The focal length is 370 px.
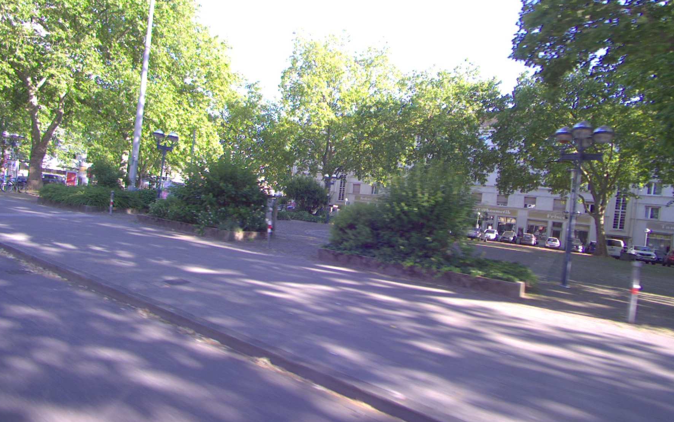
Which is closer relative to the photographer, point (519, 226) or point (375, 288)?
point (375, 288)

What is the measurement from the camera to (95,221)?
43.8ft

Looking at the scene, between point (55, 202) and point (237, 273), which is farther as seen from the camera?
point (55, 202)

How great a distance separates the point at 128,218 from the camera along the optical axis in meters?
15.1

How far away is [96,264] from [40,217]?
9.17 metres

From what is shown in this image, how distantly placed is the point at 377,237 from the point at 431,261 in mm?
1655

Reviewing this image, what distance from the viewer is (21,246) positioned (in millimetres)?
7576

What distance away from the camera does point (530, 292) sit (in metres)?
7.83

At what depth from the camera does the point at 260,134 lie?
5509 centimetres

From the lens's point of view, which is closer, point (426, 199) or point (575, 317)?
point (575, 317)

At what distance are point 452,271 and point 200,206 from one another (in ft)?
30.0

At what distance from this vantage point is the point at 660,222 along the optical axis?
4595 centimetres

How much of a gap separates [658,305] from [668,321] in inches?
67.0

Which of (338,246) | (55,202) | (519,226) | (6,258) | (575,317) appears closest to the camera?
(575,317)

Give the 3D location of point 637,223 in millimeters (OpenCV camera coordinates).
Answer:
(38806, 1502, 47206)

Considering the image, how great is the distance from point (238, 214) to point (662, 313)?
11.0m

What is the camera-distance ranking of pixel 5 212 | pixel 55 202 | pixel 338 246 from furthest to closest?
pixel 55 202
pixel 5 212
pixel 338 246

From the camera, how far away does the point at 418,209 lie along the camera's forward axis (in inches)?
330

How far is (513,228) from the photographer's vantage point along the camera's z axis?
6512cm

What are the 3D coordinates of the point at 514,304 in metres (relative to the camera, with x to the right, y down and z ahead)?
(3.25, 1.65, 6.74)

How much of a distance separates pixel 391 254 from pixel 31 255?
6.97 metres

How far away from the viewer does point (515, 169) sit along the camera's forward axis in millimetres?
39557

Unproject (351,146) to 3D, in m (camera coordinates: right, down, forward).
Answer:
(1.84, -7.68, 46.46)
